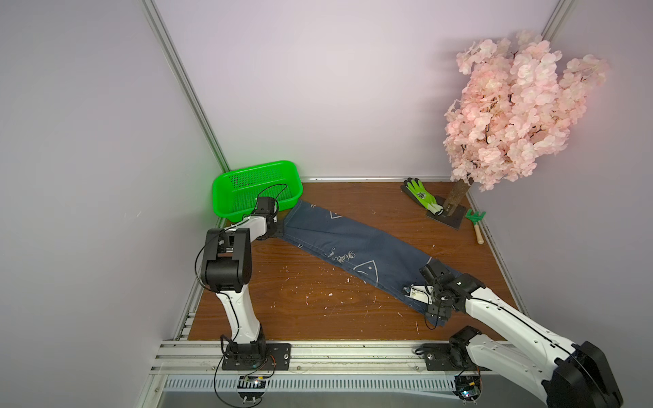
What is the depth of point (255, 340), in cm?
64.6
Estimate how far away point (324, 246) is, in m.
0.978
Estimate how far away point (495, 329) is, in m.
0.520
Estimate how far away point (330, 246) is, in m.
0.979
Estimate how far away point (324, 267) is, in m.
0.939
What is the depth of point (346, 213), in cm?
109.7
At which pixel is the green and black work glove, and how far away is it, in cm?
(428, 202), 111.8 cm
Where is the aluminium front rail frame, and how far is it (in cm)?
(314, 364), 74.3 cm
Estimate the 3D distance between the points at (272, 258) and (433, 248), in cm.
64.8
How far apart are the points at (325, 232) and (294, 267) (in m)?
0.194
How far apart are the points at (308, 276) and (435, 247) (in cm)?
51.7
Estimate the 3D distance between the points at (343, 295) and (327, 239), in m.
0.226
